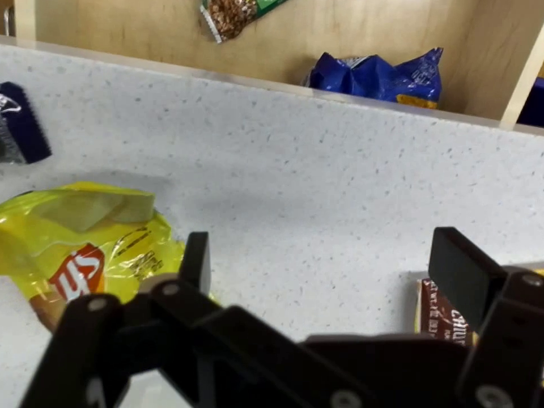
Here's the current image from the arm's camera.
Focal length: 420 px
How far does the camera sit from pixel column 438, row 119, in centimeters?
26.1 cm
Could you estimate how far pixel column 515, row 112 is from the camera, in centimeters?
33.2 cm
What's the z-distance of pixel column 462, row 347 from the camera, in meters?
0.099 m
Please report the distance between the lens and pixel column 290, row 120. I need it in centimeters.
24.7 cm
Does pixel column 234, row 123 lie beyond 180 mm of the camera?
Yes
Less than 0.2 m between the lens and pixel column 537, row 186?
No
